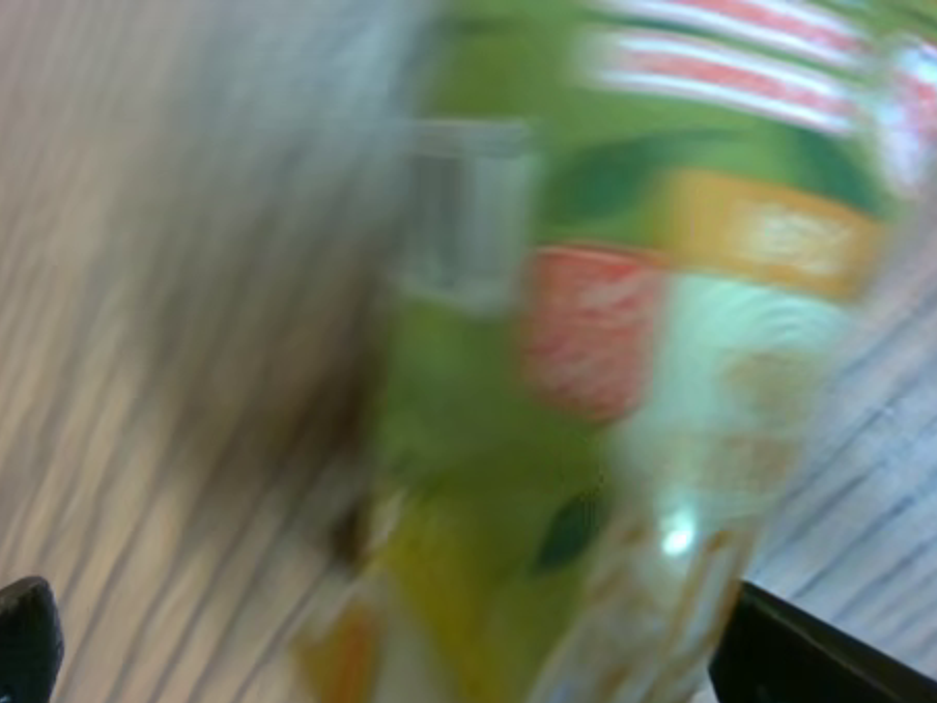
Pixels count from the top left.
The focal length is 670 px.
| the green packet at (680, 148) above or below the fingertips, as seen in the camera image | above |
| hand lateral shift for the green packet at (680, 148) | 0.030 meters to the right |
